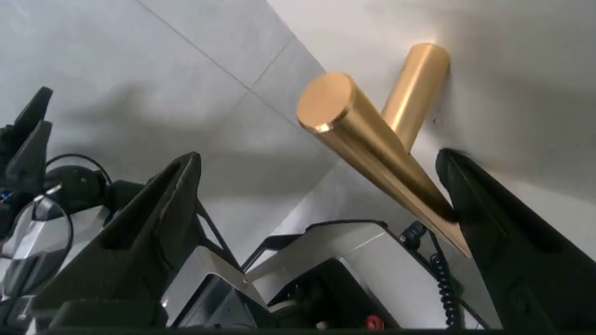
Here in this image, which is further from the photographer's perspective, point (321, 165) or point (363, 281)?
point (321, 165)

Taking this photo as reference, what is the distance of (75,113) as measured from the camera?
0.55 metres

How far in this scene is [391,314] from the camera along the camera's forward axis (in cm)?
47.9

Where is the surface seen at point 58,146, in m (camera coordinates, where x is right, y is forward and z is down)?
(-0.445, 0.567, -0.036)

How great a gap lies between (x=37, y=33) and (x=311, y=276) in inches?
23.81

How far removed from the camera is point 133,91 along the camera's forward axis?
572 mm

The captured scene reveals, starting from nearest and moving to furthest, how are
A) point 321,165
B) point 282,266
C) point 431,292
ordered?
point 431,292 < point 282,266 < point 321,165

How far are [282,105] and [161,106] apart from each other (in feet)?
0.85

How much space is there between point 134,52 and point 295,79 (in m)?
0.32

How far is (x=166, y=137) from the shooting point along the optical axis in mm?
652

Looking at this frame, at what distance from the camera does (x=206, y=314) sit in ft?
1.25

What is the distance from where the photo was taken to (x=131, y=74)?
1.817 ft

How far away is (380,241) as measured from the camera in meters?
0.54

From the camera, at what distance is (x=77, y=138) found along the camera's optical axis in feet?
1.90

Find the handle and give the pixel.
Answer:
[373, 140]

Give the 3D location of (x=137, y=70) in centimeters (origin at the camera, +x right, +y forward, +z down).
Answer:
(-28.9, 55.4, -17.5)

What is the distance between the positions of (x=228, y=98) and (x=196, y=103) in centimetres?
6.6

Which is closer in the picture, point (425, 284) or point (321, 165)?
point (425, 284)
